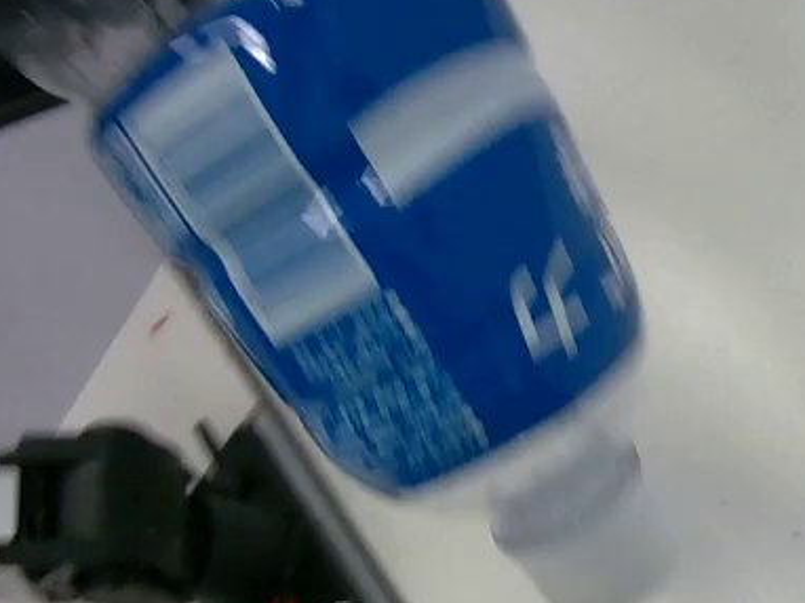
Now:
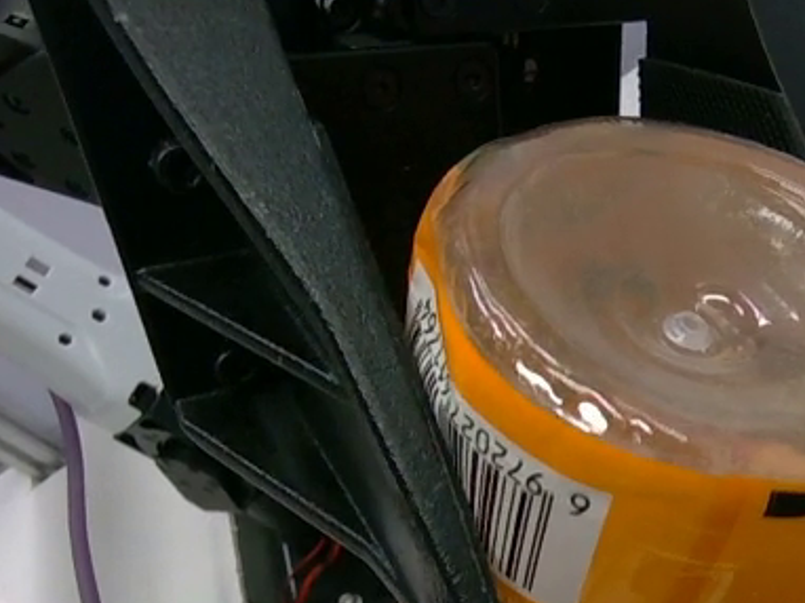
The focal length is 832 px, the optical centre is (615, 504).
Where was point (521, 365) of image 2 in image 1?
moved
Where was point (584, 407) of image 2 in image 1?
moved
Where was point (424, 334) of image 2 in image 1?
moved
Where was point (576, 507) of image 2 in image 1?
moved
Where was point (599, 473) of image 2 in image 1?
moved
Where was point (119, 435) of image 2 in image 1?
[21, 586]
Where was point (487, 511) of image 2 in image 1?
moved
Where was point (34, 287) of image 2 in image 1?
out of view
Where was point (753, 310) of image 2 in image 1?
out of view
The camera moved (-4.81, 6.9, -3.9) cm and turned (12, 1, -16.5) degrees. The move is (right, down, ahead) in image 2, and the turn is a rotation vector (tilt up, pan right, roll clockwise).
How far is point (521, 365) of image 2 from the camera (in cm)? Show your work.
In image 1: it moved, so can't triangulate
Estimated depth ≈ 7.6 cm
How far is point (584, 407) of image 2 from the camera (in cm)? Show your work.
In image 1: it moved, so can't triangulate
Estimated depth ≈ 7.4 cm
